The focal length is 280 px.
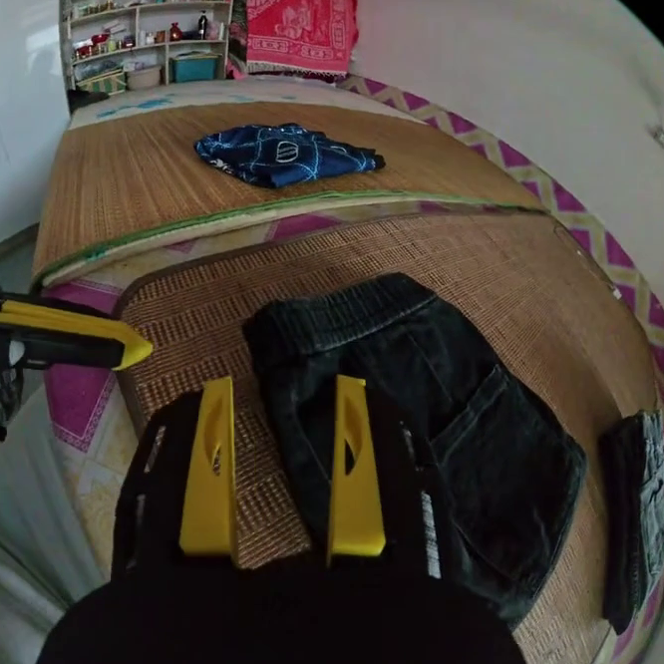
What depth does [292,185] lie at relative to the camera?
1.849 feet

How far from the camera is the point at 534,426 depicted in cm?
36.3

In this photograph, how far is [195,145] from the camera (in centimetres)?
58.9

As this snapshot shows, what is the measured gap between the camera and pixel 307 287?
15.22 inches

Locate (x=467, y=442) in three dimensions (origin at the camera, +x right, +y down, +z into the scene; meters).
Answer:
(0.172, 0.128, 0.313)

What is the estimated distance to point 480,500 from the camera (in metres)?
0.273

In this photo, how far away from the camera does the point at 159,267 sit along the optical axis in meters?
0.343

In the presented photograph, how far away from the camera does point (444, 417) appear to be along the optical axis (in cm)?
31.0

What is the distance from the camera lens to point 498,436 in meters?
0.333

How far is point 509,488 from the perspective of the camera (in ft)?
0.962

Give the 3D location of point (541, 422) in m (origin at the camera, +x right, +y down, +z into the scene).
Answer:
(0.343, 0.125, 0.372)

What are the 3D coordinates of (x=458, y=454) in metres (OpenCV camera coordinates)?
(0.155, 0.138, 0.300)
